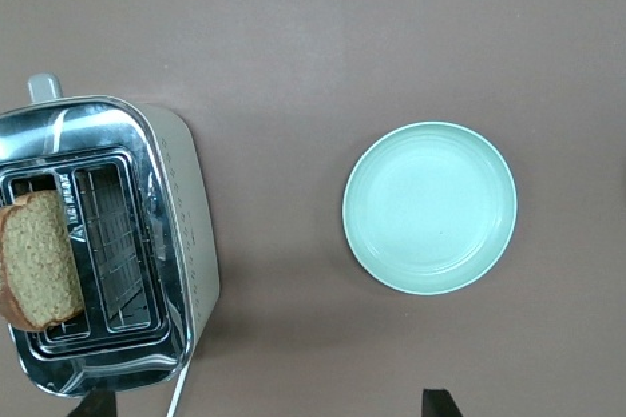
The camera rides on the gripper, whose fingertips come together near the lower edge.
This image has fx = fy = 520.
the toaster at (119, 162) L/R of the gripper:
left
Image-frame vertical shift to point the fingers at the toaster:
up
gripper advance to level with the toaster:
0.255 metres
